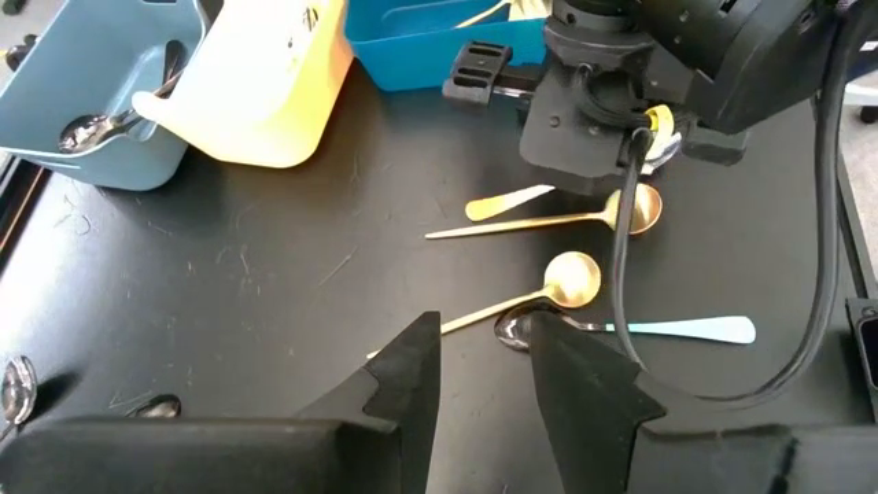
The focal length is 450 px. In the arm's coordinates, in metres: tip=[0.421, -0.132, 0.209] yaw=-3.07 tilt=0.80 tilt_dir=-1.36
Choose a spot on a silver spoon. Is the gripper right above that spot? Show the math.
Silver spoon: at (19, 376)
Spot straight below the gripper: (503, 412)
Offset right in the picture ~ -0.375 m
Offset up in the picture ~ 0.030 m
Picture right, in the arm's axes = (cos(yaw), sin(yaw)) = (cos(-3.07), sin(-3.07)) = (-0.997, -0.072)
Picture up, in the arm's axes = (-sin(yaw), cos(yaw)) = (0.072, -0.997)
Move = offset right * picture right + offset up * picture up = -0.375 * (-0.997, -0.072) + 0.030 * (0.072, -0.997) = (0.376, -0.003) m
Goal = tip + move = (0.421, -0.132) + (0.376, -0.003) = (0.797, -0.135) m
Distance to move = sqrt(0.376**2 + (-0.003)**2) = 0.376 m
Lined up (within 0.02 m)? 0.376 >= 0.02, so no
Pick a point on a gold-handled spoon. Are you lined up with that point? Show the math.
Gold-handled spoon: at (648, 206)
Spot straight below the gripper: (503, 412)
Offset right in the picture ~ 0.112 m
Offset up in the picture ~ 0.134 m
Picture right, in the arm's axes = (cos(yaw), sin(yaw)) = (cos(-3.07), sin(-3.07)) = (-0.997, -0.072)
Picture up, in the arm's axes = (-sin(yaw), cos(yaw)) = (0.072, -0.997)
Move = offset right * picture right + offset up * picture up = 0.112 * (-0.997, -0.072) + 0.134 * (0.072, -0.997) = (-0.102, -0.142) m
Goal = tip + move = (0.421, -0.132) + (-0.102, -0.142) = (0.319, -0.274) m
Distance to move = sqrt((-0.102)**2 + (-0.142)**2) = 0.175 m
Lined up (within 0.02 m)? 0.175 >= 0.02, so no
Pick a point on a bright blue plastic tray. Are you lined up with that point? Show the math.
Bright blue plastic tray: at (406, 40)
Spot straight below the gripper: (503, 412)
Offset right in the picture ~ -0.059 m
Offset up in the picture ~ 0.278 m
Picture right, in the arm's axes = (cos(yaw), sin(yaw)) = (cos(-3.07), sin(-3.07)) = (-0.997, -0.072)
Picture up, in the arm's axes = (-sin(yaw), cos(yaw)) = (0.072, -0.997)
Move = offset right * picture right + offset up * picture up = -0.059 * (-0.997, -0.072) + 0.278 * (0.072, -0.997) = (0.079, -0.273) m
Goal = tip + move = (0.421, -0.132) + (0.079, -0.273) = (0.500, -0.405) m
Distance to move = sqrt(0.079**2 + (-0.273)**2) = 0.284 m
Lined up (within 0.02 m)? 0.284 >= 0.02, so no
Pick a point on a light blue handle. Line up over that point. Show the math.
Light blue handle: at (730, 330)
Spot straight below the gripper: (503, 412)
Offset right in the picture ~ 0.151 m
Offset up in the picture ~ 0.046 m
Picture right, in the arm's axes = (cos(yaw), sin(yaw)) = (cos(-3.07), sin(-3.07)) = (-0.997, -0.072)
Picture up, in the arm's axes = (-sin(yaw), cos(yaw)) = (0.072, -0.997)
Move = offset right * picture right + offset up * picture up = 0.151 * (-0.997, -0.072) + 0.046 * (0.072, -0.997) = (-0.147, -0.057) m
Goal = tip + move = (0.421, -0.132) + (-0.147, -0.057) = (0.274, -0.189) m
Distance to move = sqrt((-0.147)**2 + (-0.057)**2) = 0.158 m
Lined up before the move (within 0.02 m)? 0.158 >= 0.02, so no
